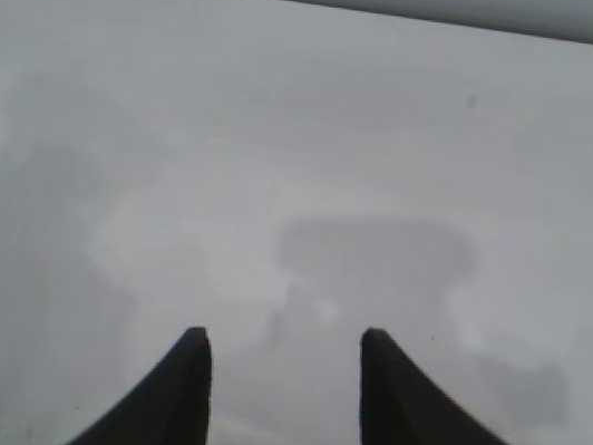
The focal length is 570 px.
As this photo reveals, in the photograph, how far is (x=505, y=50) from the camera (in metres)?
0.294

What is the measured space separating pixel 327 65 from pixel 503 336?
161 mm

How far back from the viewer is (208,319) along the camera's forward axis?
0.280 metres

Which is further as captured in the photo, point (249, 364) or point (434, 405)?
point (249, 364)

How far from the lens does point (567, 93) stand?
0.282 metres

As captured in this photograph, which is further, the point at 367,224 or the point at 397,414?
the point at 367,224

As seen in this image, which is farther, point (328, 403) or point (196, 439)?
point (328, 403)

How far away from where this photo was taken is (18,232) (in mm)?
303

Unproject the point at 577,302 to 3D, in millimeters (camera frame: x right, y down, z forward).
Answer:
(125, 36, 258)

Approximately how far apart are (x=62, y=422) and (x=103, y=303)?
0.059 m

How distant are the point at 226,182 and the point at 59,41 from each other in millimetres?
137

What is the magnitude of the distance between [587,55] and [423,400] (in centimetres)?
25.9

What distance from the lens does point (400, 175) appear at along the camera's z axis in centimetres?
28.0

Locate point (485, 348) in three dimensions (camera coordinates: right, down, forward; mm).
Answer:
(85, 57, 260)

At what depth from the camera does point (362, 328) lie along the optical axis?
0.268 meters

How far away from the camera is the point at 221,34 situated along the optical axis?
31.9cm

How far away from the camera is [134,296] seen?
0.288 meters

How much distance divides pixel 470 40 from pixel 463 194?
86 mm

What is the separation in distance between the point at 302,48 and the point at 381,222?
0.349 ft

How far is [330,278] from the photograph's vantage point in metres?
0.275

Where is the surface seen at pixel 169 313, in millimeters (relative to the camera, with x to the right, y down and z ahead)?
(-63, 45, 283)
